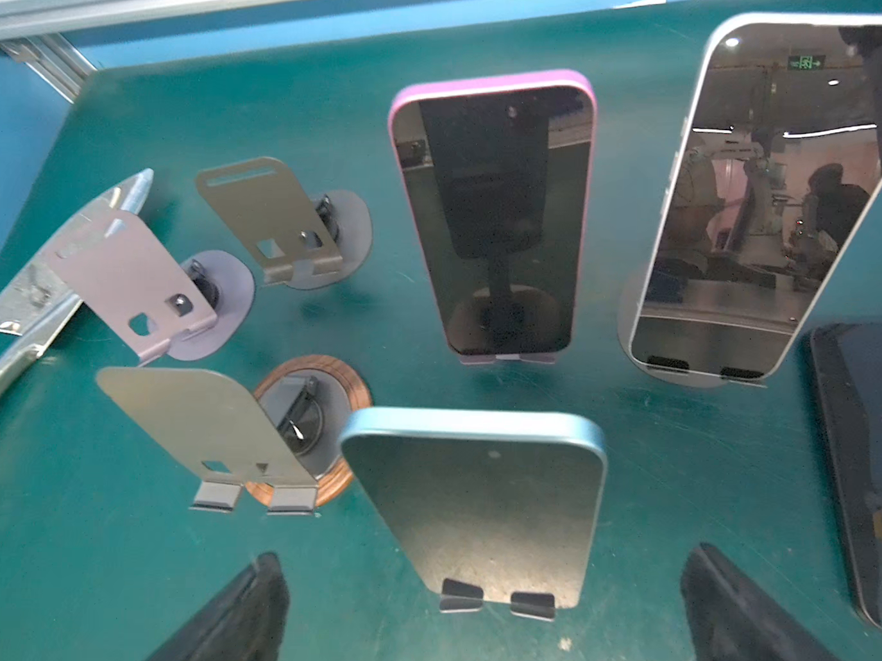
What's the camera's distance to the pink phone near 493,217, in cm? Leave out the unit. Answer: 17.7
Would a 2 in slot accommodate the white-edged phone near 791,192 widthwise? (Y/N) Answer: N
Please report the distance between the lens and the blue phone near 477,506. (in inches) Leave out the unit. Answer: 5.3
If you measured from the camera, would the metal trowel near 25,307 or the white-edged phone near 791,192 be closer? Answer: white-edged phone
